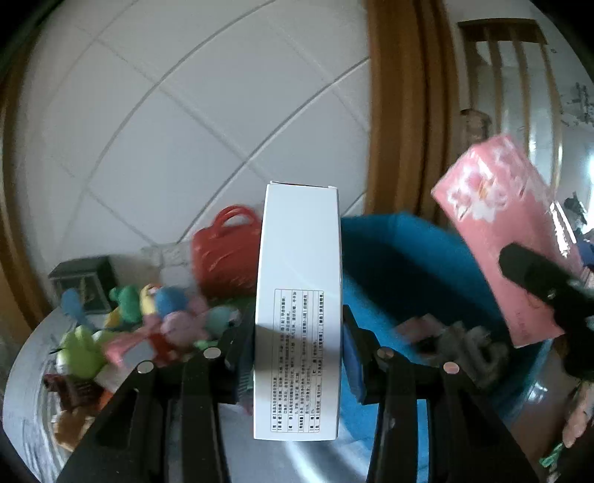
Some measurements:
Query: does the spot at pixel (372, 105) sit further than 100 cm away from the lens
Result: no
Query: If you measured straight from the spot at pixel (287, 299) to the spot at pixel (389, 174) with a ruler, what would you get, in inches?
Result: 30.4 in
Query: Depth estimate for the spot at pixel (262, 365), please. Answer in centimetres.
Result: 9.5 cm
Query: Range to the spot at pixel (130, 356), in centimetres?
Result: 31.4 cm
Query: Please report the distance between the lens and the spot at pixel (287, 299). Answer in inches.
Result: 4.0 in
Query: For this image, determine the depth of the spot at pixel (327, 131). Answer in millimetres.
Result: 704 mm
